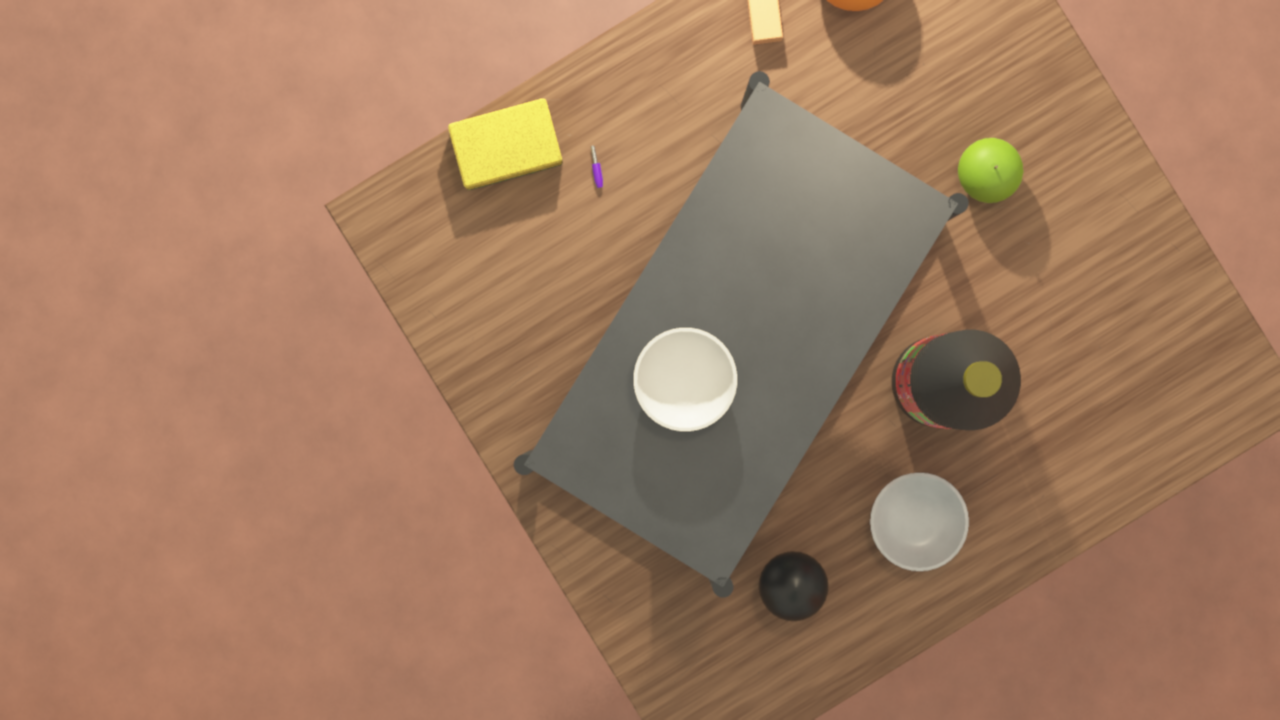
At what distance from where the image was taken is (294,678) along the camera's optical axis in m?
3.047

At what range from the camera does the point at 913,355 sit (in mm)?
2151

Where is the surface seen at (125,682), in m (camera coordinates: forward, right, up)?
(3.047, -0.666, -0.418)

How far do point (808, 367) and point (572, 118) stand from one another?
1.217ft

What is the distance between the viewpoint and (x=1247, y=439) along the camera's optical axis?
89.64 inches

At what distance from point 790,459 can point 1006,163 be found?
1.212 ft

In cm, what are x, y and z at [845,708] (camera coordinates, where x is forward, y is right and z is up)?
(304.7, 26.6, -45.1)

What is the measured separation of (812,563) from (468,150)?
51.1 cm

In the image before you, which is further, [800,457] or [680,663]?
[680,663]

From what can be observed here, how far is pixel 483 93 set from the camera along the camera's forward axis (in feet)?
10.038

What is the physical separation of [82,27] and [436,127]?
1.571ft

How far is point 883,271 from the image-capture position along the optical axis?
2102 millimetres

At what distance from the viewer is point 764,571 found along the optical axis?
7.322 ft

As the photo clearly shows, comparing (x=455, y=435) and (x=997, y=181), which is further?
(x=455, y=435)

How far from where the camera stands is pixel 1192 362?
2278mm

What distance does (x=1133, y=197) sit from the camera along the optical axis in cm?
228.1

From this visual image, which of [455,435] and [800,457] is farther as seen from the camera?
[455,435]
